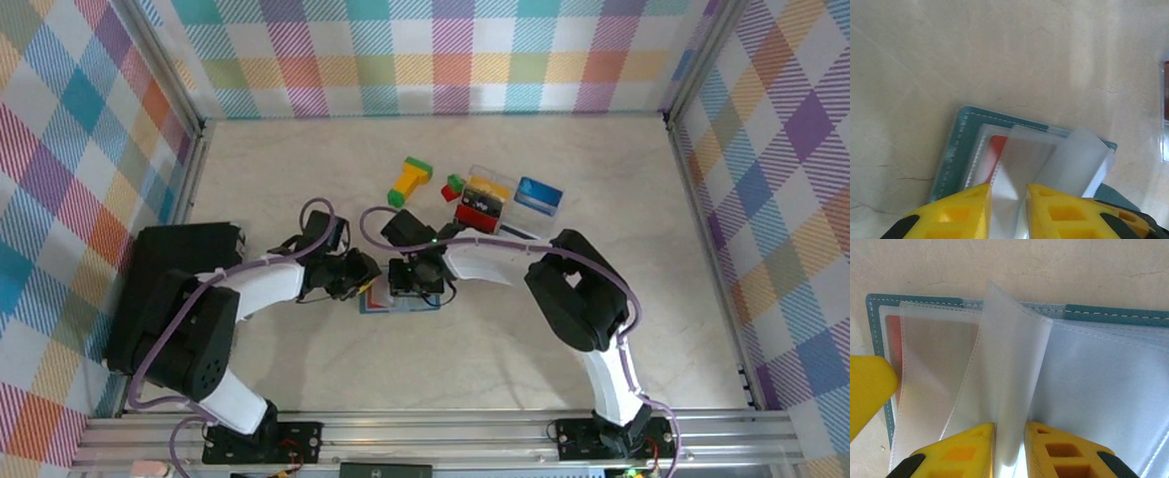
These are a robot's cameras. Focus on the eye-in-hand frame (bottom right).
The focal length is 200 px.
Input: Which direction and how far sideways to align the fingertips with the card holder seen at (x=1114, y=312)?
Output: Right by 37 millimetres
